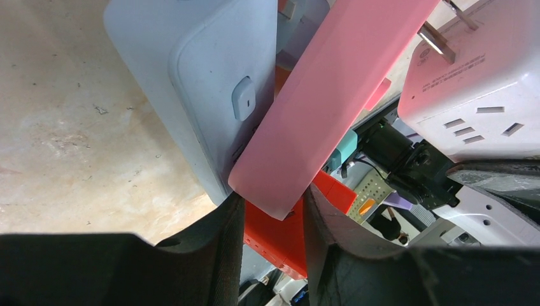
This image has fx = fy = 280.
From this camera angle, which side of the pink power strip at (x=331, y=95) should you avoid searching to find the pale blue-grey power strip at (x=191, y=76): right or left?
right
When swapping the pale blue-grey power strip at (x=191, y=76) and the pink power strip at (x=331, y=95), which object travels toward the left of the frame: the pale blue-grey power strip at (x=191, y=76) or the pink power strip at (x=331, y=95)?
the pink power strip
